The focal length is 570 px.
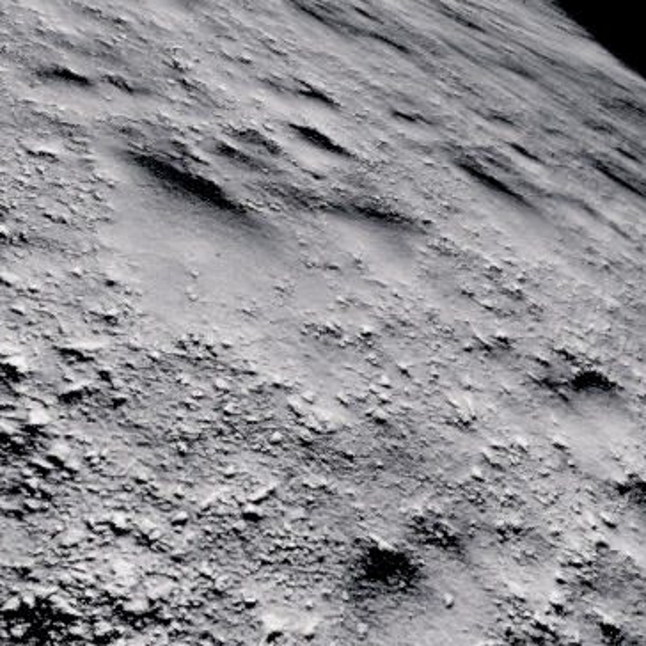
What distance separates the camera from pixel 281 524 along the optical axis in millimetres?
2644

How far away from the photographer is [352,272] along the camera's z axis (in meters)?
4.23

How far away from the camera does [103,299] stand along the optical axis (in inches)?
120

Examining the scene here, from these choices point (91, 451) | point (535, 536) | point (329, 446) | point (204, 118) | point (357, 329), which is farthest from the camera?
point (204, 118)

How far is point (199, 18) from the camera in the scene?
6.34m

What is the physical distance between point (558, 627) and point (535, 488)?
2.58 ft

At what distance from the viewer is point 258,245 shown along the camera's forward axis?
394 cm

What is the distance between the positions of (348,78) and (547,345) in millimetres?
4412

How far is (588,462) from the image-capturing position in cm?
393

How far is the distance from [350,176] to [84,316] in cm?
311

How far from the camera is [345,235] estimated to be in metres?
4.53

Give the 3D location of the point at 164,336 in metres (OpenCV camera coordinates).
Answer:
(-0.85, 0.06, 3.05)

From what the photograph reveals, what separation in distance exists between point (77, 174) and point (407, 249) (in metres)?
2.63

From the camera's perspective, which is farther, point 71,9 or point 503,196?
point 503,196

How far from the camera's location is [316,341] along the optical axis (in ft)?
11.7

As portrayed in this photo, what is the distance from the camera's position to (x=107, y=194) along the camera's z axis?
3.61 metres

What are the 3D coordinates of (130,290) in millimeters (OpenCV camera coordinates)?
(-1068, -192, 3163)

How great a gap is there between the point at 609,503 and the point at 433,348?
1472mm

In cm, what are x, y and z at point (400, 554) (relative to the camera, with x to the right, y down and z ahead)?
(37, 110, 281)

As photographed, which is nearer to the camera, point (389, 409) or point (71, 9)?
point (389, 409)

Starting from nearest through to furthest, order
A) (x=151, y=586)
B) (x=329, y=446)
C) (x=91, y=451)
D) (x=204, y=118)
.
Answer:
(x=151, y=586) < (x=91, y=451) < (x=329, y=446) < (x=204, y=118)

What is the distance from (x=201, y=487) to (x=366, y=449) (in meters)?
0.96

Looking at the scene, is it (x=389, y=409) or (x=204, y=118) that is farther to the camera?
(x=204, y=118)
